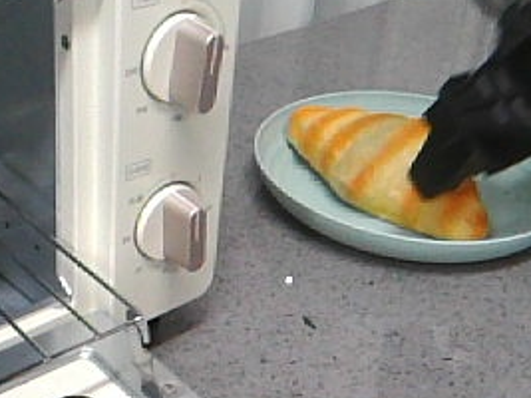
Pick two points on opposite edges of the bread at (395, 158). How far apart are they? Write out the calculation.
Physical size ≈ 6.5 cm
Endpoints: (375, 214), (412, 115)
Apparent size = √((412 - 375)² + (214 - 115)²) = 106 px
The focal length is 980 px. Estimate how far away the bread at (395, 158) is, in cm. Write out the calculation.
Distance = focal length · physical size / apparent size = 980 · 6.5 / 106 = 60.1 cm
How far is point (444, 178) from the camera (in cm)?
55.3
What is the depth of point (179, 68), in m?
0.36
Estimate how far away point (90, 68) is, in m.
0.36
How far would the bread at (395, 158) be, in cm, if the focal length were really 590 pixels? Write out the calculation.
Distance = focal length · physical size / apparent size = 590 · 6.5 / 106 = 36.2 cm
